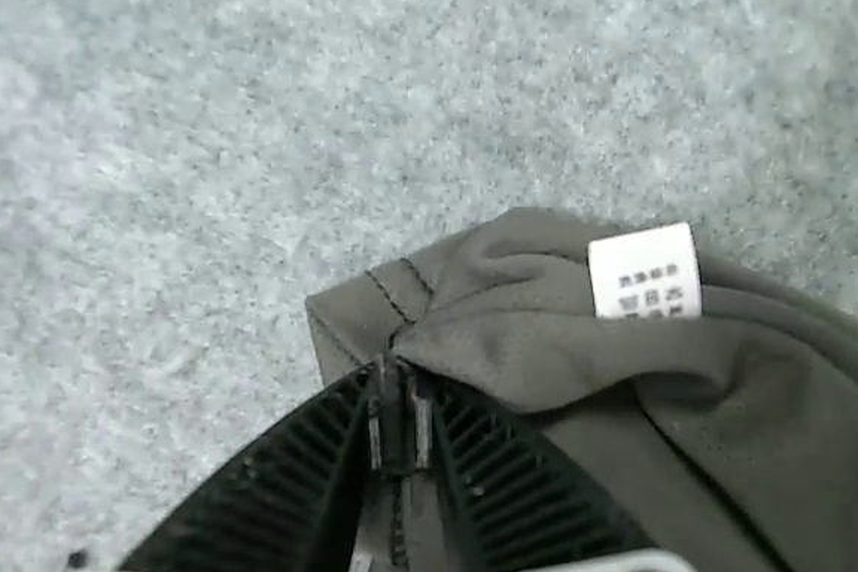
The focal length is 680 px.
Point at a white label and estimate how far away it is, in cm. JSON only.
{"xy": [647, 273], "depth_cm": 11.7}
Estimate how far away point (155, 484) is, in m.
0.132
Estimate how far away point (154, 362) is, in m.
0.131
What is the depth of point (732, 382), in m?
0.120
